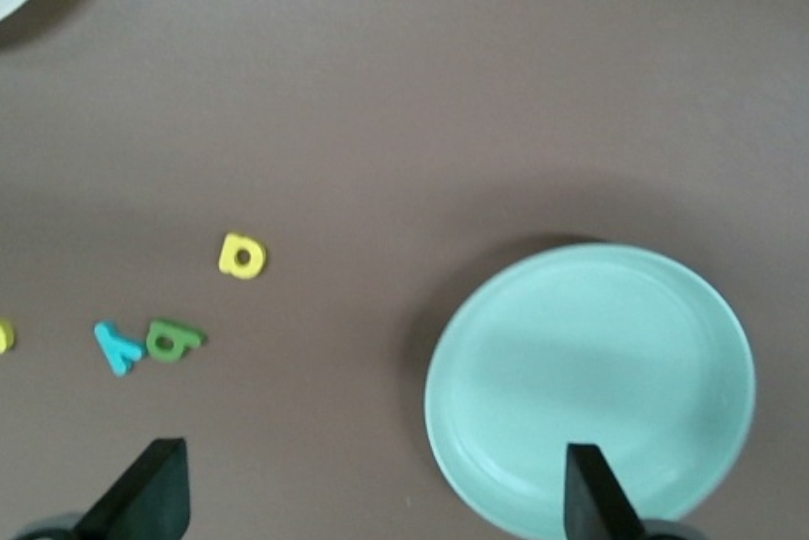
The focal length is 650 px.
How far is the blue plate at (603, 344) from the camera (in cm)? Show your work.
Actual span ≈ 19.8 cm
Edge pixels: (428, 426), (749, 354)
Apparent span = √((749 − 428)² + (426 − 354)²) = 329 px
Depth = focal length × actual span ÷ apparent span = 650 × 19.8 ÷ 329 = 39.1 cm
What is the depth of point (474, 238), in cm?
39.0
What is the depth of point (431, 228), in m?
0.389
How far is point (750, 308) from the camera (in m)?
0.400
